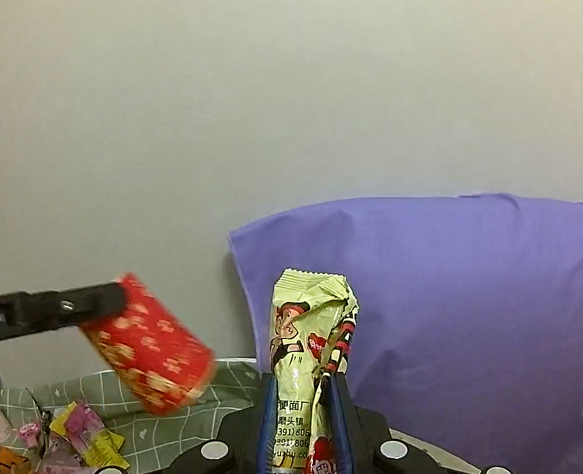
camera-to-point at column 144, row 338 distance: 19 cm
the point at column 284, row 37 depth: 39 cm
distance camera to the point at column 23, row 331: 14 cm
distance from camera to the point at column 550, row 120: 41 cm
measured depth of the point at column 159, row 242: 43 cm
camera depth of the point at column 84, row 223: 42 cm
